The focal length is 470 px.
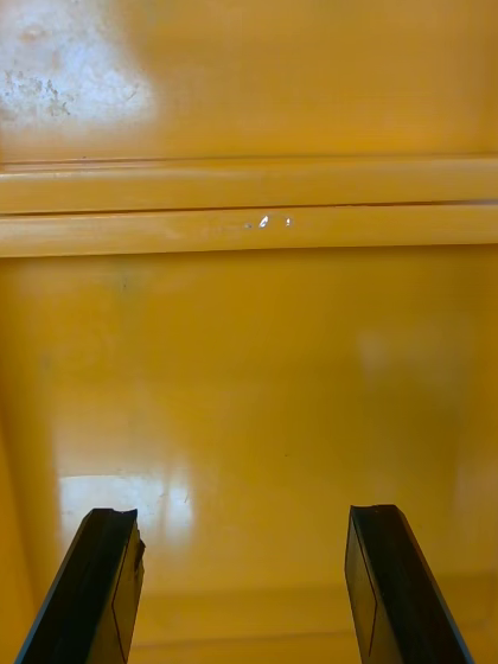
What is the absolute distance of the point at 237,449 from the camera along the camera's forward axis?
27.7 cm

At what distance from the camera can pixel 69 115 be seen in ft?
0.708

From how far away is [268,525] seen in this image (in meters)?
0.296

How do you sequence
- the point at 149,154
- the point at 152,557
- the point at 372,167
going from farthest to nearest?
the point at 152,557 > the point at 149,154 > the point at 372,167

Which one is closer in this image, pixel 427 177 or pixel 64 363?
pixel 427 177

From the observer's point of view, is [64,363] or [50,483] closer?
[64,363]

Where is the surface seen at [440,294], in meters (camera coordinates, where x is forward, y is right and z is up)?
(0.251, 0.104, 0.020)

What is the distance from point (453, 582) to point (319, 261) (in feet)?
0.778

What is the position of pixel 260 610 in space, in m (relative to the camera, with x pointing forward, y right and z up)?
(0.318, 0.007, -0.184)

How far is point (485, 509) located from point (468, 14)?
0.917ft

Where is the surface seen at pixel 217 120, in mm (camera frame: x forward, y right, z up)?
(219, -15, 102)

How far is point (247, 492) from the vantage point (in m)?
0.287

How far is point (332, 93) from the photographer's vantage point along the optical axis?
0.710ft

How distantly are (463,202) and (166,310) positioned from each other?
15.0 centimetres

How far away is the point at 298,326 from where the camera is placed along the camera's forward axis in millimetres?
254

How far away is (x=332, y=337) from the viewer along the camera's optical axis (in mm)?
256

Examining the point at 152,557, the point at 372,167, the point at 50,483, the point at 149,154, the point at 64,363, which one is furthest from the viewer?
the point at 152,557

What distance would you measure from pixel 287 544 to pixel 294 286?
168 millimetres

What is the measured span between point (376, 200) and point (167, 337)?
0.133 meters

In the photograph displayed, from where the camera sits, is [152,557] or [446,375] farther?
[152,557]

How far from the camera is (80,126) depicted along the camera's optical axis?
21.8 centimetres

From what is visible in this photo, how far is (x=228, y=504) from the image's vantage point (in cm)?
28.9

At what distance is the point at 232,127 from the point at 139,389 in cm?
14.7
